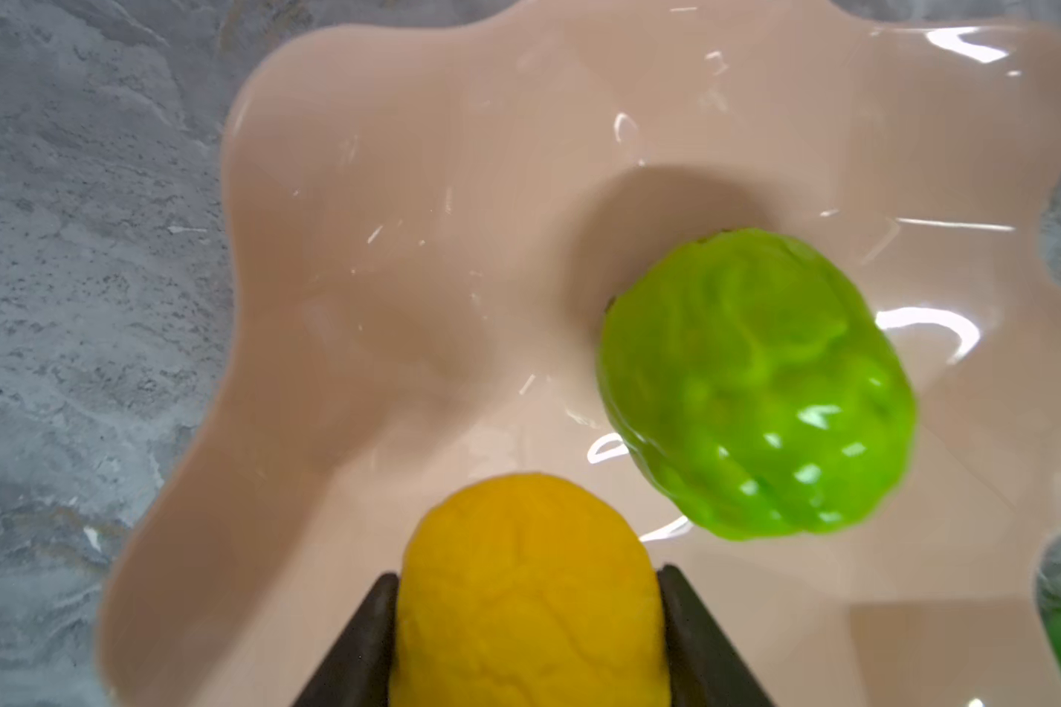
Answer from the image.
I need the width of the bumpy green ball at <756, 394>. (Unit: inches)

2.4 inches

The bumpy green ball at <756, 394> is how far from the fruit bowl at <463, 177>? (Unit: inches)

3.0 inches

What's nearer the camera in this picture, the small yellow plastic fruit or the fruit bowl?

the small yellow plastic fruit

